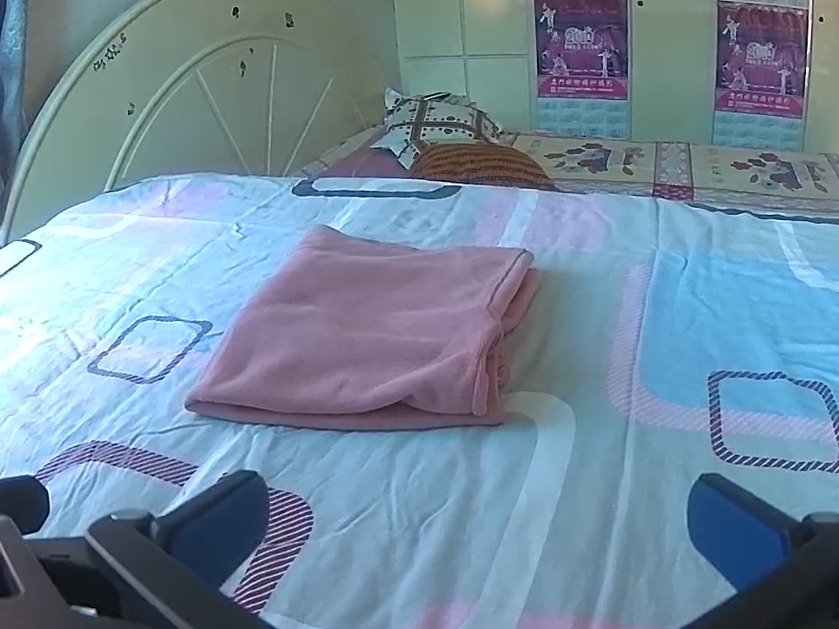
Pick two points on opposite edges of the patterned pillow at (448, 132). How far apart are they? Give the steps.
Actual size: about 37.6 cm
Endpoints: (386, 128), (504, 136)
Size in the image = sqrt((504 - 386)^2 + (136 - 128)^2) = 118 px
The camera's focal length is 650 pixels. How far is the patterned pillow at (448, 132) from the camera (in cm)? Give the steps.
Distance = focal length * actual size / size in the image = 650 * 37.6 / 118 = 207.1 cm
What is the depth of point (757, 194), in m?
1.661
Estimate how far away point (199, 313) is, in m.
0.618
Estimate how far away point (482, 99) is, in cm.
269.2
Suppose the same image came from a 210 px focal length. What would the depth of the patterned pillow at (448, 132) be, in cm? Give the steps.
Distance = focal length * actual size / size in the image = 210 * 37.6 / 118 = 66.9 cm
